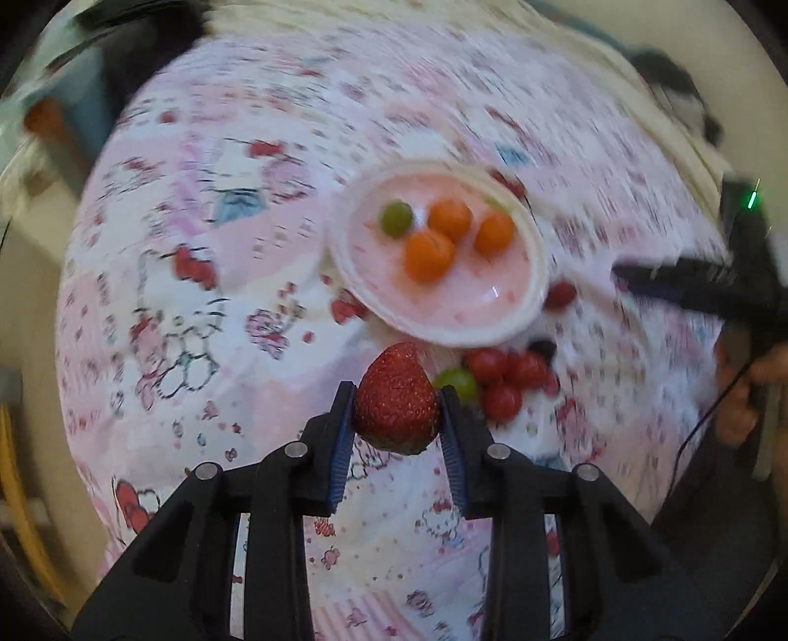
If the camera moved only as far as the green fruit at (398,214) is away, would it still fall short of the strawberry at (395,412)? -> No.
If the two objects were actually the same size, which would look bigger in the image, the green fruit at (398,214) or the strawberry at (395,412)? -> The strawberry.
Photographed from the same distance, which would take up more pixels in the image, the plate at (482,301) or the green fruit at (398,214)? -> The plate.
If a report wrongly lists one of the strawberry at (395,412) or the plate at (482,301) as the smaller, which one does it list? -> The plate.
